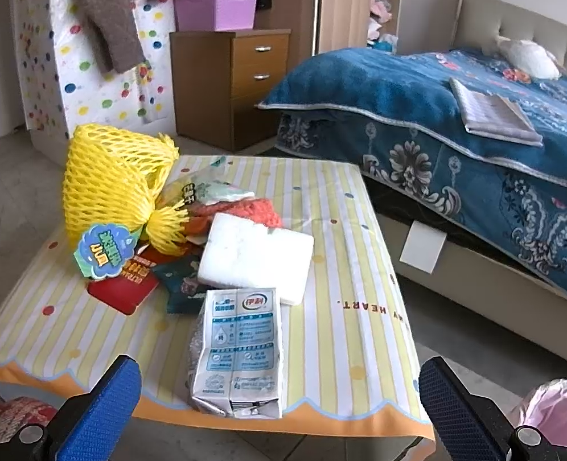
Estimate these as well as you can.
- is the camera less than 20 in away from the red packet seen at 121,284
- yep
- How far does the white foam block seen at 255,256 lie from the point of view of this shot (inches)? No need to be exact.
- 13 in
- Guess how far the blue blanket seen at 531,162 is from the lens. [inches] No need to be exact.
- 19 in
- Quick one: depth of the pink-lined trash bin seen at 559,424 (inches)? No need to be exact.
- 14 in
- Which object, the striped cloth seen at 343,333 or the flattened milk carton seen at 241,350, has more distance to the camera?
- the striped cloth
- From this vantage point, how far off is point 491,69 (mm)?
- 1544 mm
